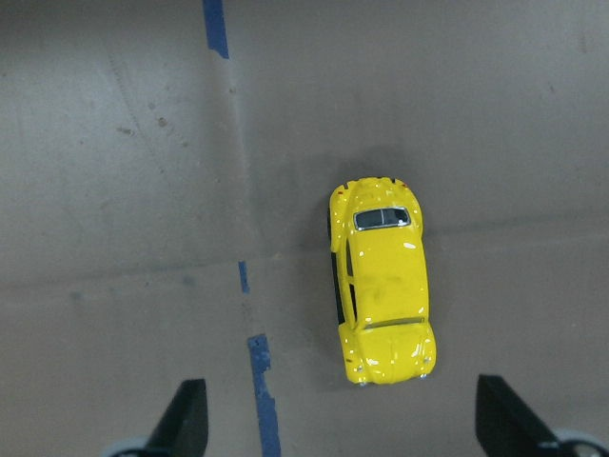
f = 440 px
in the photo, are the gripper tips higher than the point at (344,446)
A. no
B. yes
B.
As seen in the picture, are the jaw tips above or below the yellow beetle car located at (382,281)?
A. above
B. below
B.
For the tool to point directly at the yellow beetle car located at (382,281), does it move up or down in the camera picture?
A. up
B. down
A.
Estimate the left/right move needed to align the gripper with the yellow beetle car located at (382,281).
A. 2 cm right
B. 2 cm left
A.
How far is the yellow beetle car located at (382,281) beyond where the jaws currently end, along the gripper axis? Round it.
5 cm.
